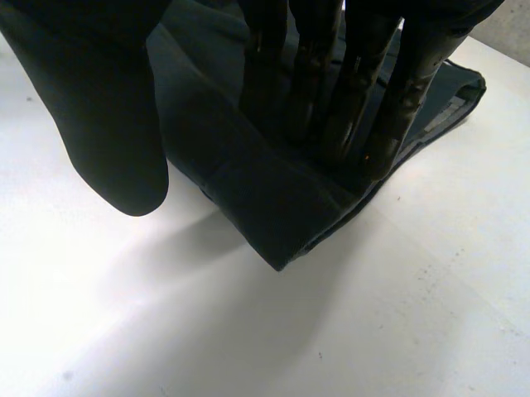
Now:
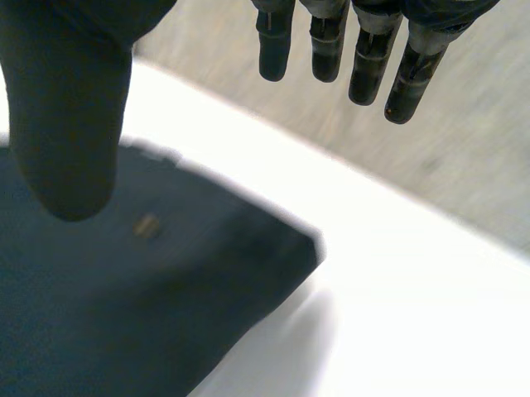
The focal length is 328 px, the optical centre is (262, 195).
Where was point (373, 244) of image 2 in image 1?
[497, 104]
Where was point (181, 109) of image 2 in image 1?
out of view
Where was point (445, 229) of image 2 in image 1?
out of view
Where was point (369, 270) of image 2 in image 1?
[490, 122]
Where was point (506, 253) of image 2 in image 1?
out of view
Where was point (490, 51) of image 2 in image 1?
out of view
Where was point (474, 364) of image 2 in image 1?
out of view
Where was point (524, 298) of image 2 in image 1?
out of view
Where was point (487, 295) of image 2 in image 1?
out of view
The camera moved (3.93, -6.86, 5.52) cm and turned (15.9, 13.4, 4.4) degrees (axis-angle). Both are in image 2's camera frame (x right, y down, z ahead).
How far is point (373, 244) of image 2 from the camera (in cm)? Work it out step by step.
Match in image 1: (497, 104)
Lens distortion: small
With the camera's turn undone = (497, 104) rotated by (-15.9, -13.4, -4.4) degrees = (386, 190)
Shift in y = 190 - 244 = -54 px
Pixels from centre = 190 - 195 = -5 px
Depth = (focal length × move down - pixels from centre × move ahead) / shift = (328 × (-6.86) - (-5) × 5.52) / (-54) = (-2250.08 - (-27.6)) / (-54) = -2222.48 / (-54) = 41.2 cm
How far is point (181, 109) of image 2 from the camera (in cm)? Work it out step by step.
Match in image 1: out of view, so can't triangulate
Estimated depth ≈ 62.4 cm
